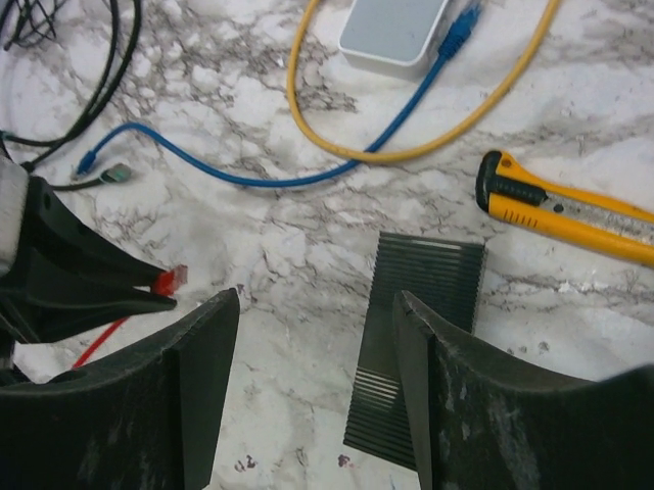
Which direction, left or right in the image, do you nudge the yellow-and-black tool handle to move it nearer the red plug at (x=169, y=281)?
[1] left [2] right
[1] left

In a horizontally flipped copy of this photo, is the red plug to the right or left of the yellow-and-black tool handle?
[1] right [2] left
[1] right

